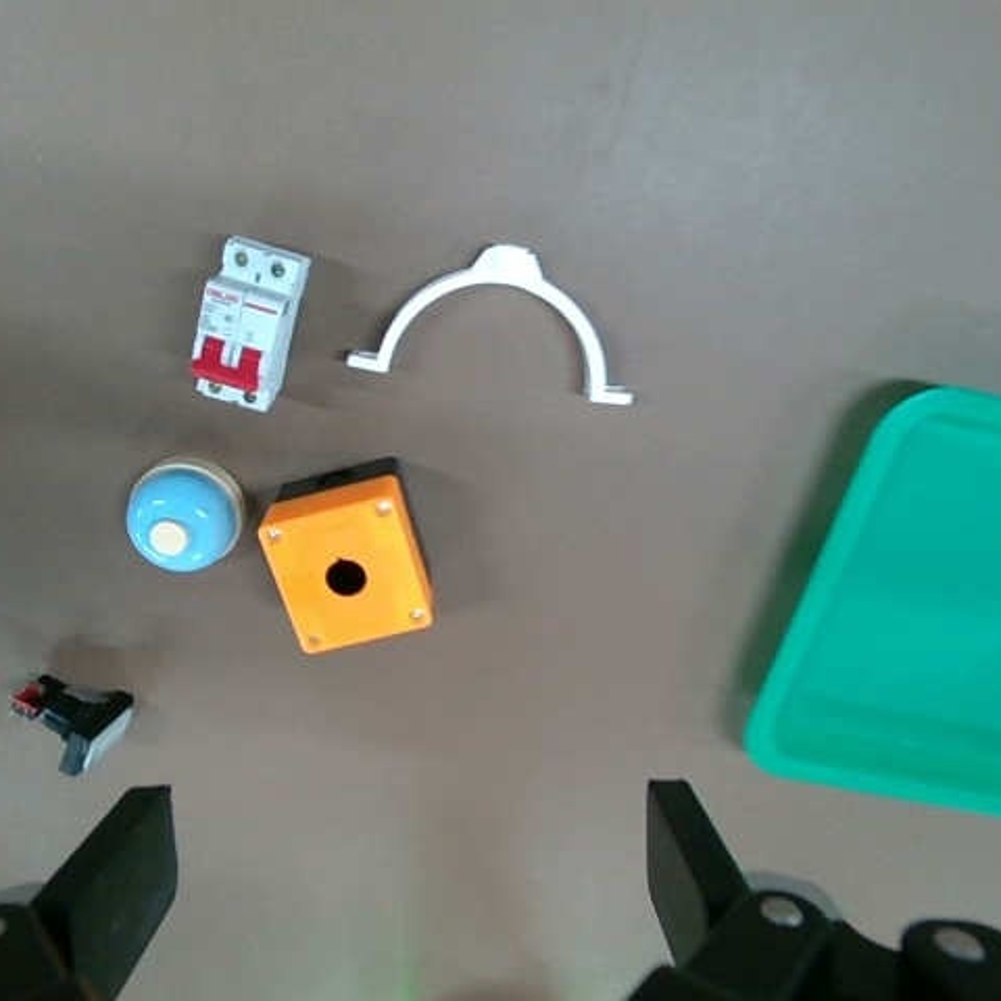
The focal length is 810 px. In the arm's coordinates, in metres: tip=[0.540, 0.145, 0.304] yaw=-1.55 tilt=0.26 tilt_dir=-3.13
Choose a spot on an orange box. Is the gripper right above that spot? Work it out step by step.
Orange box: pixel (340, 543)
Going straight down, the gripper lands at: (439, 408)
Gap right in the image ~ -0.050 m
Gap up in the image ~ -0.053 m
Image right, in the arm's axes = (cos(yaw), sin(yaw)) = (cos(-1.55), sin(-1.55)) = (0.021, -1.000)
Image up, in the arm's axes = (-sin(yaw), cos(yaw)) = (1.000, 0.021)
Move = gap right * image right + gap up * image up = -0.050 * (0.021, -1.000) + (-0.053) * (1.000, 0.021) = (-0.054, 0.049) m
New position = tip + move = (0.540, 0.145) + (-0.054, 0.049) = (0.486, 0.194) m
Length of the move = sqrt((-0.054)**2 + 0.049**2) = 0.073 m
Lined up (within 0.02 m)? 0.073 >= 0.02, so no
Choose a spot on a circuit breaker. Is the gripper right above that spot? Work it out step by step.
Circuit breaker: pixel (253, 297)
Going straight down, the gripper lands at: (439, 408)
Gap right in the image ~ -0.082 m
Gap up in the image ~ 0.070 m
Image right, in the arm's axes = (cos(yaw), sin(yaw)) = (cos(-1.55), sin(-1.55)) = (0.021, -1.000)
Image up, in the arm's axes = (-sin(yaw), cos(yaw)) = (1.000, 0.021)
Move = gap right * image right + gap up * image up = -0.082 * (0.021, -1.000) + 0.070 * (1.000, 0.021) = (0.068, 0.083) m
New position = tip + move = (0.540, 0.145) + (0.068, 0.083) = (0.608, 0.228) m
Length of the move = sqrt(0.068**2 + 0.083**2) = 0.107 m
Lined up (within 0.02 m)? 0.107 >= 0.02, so no
